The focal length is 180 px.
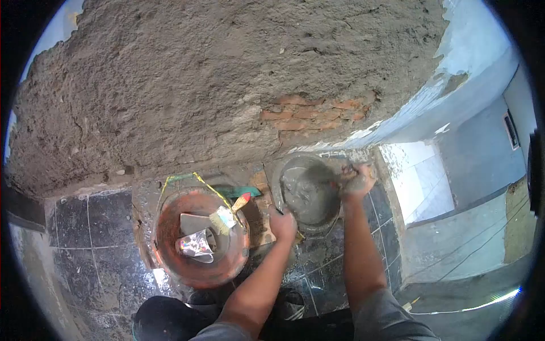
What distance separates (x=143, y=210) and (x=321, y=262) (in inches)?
31.16

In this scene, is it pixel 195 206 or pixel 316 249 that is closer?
pixel 195 206

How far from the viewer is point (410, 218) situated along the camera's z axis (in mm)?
1017

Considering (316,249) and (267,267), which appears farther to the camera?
(316,249)

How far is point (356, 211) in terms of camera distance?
37.3 centimetres

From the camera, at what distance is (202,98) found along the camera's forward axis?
33.9 centimetres

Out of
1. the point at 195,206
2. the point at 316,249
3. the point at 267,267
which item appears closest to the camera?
the point at 267,267

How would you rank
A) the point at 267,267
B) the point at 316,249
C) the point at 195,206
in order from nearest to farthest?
the point at 267,267
the point at 195,206
the point at 316,249

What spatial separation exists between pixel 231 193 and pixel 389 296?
23.66 inches

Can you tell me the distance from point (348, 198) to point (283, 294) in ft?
1.63

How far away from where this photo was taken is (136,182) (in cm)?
55.6

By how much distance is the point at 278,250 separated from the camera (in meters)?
0.41

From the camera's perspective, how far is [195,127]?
17.15 inches

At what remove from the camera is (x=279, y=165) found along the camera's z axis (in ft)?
1.94

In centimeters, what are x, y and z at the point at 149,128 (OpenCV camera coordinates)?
(-30.9, -10.8, 34.5)

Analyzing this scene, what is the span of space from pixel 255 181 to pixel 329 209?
320 mm

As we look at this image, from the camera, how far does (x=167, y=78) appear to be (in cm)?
24.6

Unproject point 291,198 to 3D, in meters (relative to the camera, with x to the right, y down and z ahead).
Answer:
(0.063, 0.092, 0.618)

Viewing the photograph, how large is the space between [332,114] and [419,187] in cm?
133.8

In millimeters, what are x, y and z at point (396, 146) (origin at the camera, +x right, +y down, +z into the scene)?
(1048, -216, 1228)

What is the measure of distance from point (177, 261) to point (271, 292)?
1.033ft

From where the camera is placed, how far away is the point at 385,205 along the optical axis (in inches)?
40.25
